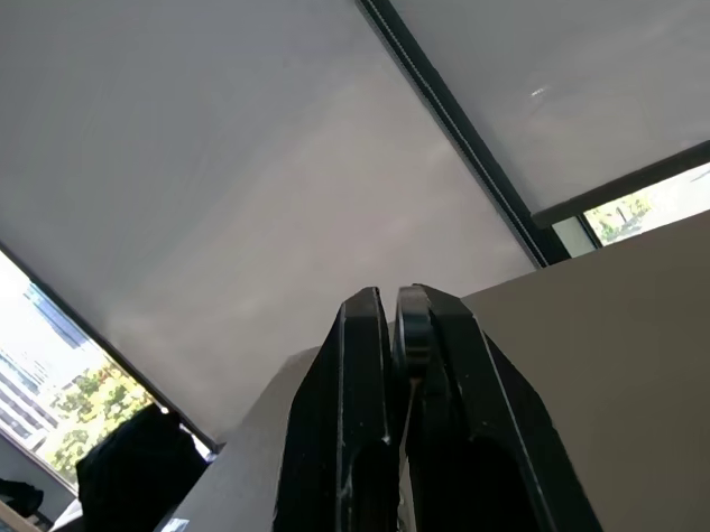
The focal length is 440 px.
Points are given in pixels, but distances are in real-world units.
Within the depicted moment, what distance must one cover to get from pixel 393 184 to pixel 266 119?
0.882 feet

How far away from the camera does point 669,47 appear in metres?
0.525

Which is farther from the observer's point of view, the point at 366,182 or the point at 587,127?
the point at 366,182

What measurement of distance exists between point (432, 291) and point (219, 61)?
2.780 ft

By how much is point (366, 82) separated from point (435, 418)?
0.751 metres

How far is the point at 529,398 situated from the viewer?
6.5 cm

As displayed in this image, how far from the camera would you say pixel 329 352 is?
0.075m

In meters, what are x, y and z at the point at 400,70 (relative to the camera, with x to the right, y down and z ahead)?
(0.074, -0.313, 0.710)

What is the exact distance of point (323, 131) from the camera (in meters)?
0.813

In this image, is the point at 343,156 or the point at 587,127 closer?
the point at 587,127

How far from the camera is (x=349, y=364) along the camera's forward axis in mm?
69

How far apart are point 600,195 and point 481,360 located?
2.260 feet

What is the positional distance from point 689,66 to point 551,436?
64.9 centimetres

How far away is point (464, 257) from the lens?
839 mm

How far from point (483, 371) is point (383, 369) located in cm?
1.5

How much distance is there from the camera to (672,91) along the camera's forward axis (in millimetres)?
548

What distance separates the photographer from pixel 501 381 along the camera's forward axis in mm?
67

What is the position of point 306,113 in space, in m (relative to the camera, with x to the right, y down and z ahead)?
(-0.087, -0.276, 0.804)

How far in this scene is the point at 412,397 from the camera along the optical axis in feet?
0.224

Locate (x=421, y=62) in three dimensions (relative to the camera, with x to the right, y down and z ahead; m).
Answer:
(0.102, -0.314, 0.685)
